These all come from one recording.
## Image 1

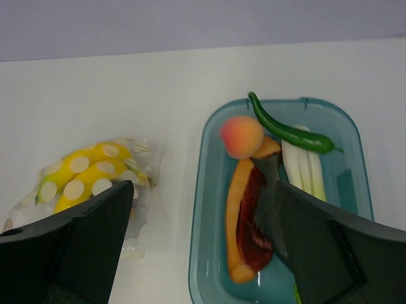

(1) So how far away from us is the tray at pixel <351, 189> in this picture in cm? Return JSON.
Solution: {"value_cm": 37.2}
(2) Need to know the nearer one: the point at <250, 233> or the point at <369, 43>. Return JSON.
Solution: {"value": "point at <250, 233>"}
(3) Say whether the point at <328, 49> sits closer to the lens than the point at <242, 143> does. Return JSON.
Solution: {"value": false}
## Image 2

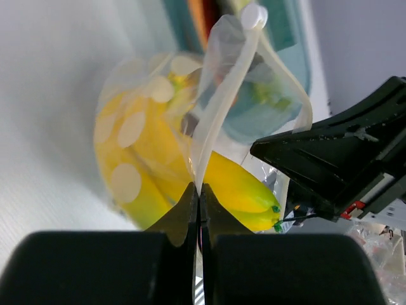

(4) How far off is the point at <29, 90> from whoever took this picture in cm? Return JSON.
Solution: {"value_cm": 29.0}
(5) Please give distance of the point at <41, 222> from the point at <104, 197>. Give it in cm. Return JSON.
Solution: {"value_cm": 8.0}
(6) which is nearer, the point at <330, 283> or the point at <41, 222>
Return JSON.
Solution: {"value": "point at <330, 283>"}
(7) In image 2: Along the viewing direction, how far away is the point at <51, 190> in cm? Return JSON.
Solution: {"value_cm": 31.5}
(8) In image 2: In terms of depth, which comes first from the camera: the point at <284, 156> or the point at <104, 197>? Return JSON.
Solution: {"value": "point at <284, 156>"}
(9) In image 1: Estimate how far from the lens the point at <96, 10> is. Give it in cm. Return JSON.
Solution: {"value_cm": 52.0}
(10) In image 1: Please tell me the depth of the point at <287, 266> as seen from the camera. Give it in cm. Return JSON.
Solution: {"value_cm": 36.7}
